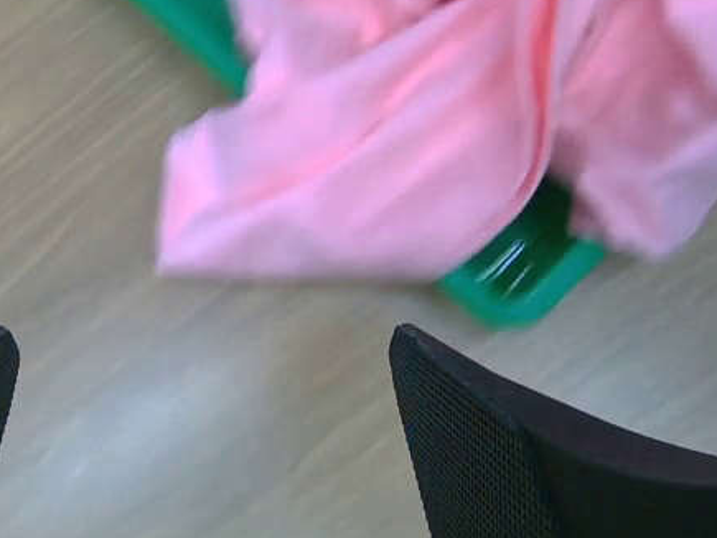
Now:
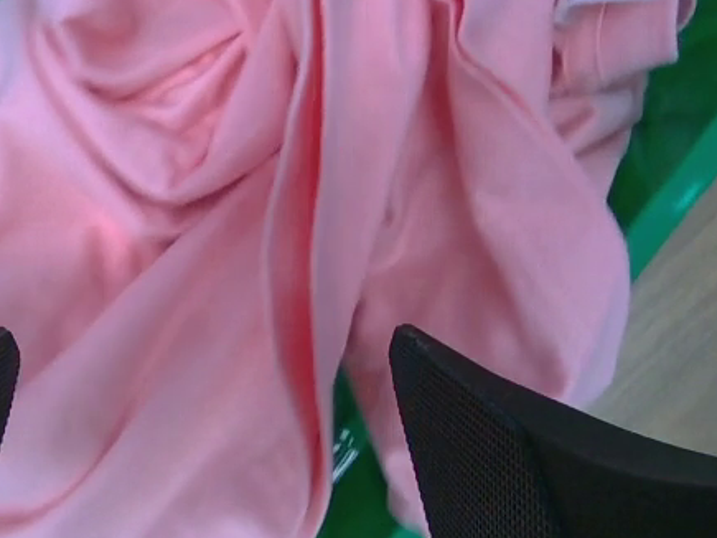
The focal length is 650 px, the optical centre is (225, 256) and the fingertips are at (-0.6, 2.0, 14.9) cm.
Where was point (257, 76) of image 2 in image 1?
out of view
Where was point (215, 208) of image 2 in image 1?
[460, 0]
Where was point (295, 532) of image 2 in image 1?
[501, 208]
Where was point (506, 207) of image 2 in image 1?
[697, 1]
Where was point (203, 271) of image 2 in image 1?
[444, 42]
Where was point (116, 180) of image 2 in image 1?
out of view
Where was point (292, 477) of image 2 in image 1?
[511, 164]
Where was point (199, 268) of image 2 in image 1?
[442, 39]
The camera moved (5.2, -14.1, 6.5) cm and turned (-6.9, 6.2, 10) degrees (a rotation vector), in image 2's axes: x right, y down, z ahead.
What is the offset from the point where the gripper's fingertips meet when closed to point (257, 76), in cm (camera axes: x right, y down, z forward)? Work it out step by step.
Match in image 1: out of view, so can't triangulate
Depth by eye ≈ 18.6 cm
Right of the camera = (x - centre x) × depth / focal length = (257 - 225) × 18.6 / 650 = 0.9 cm
Down from the camera = (y - centre y) × depth / focal length = (76 - 256) × 18.6 / 650 = -5.2 cm
From the fingertips = (right, down, depth) - fingertips = (0.9, -5.2, 18.6) - (-0.6, 2.0, 14.9) = (1.5, -7.2, 3.7) cm
If I closed now, would that point be between the fingertips? no
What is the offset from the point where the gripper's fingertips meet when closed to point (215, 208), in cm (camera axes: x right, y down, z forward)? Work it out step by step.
Match in image 1: (460, 0)
Lens distortion: small
With the camera's turn undone = (460, 0) rotated by (6.9, -6.2, -10) degrees = (339, -119)
Shift in y = -119 - 208 = -327 px
Pixels from centre = -119 - 256 = -375 px
Depth = (focal length × move down - pixels from centre × move ahead) / shift = (650 × (-14.1) - (-375) × 6.5) / (-327) = (-9165 - (-2437.5)) / (-327) = -6727.5 / (-327) = 20.6 cm
Right of the camera = (x - centre x) × depth / focal length = (215 - 225) × 20.6 / 650 = -0.3 cm
Down from the camera = (y - centre y) × depth / focal length = (208 - 256) × 20.6 / 650 = -1.5 cm
From the fingertips = (right, down, depth) - fingertips = (-0.3, -1.5, 20.6) - (-0.6, 2.0, 14.9) = (0.3, -3.5, 5.7) cm
If I closed now, would that point be between the fingertips? no
